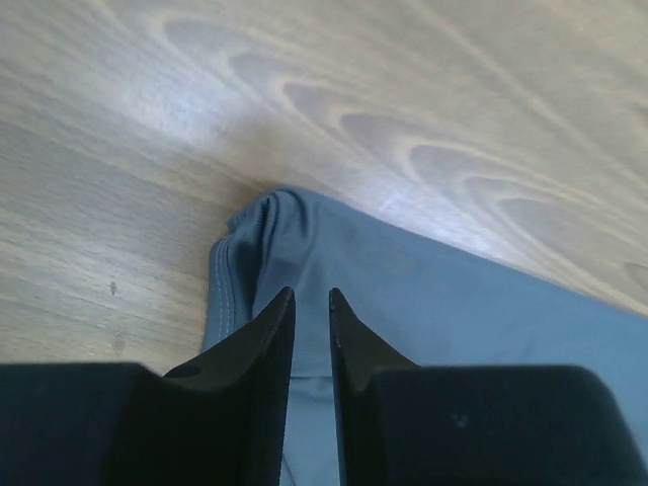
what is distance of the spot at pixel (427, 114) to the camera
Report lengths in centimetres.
18.0 centimetres
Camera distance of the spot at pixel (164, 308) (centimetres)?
17.3 centimetres
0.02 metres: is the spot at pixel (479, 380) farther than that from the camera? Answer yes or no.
Yes
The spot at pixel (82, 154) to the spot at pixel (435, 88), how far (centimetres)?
15.1 centimetres
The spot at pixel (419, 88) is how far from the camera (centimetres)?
17.7 centimetres
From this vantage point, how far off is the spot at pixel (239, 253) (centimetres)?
16.8 centimetres
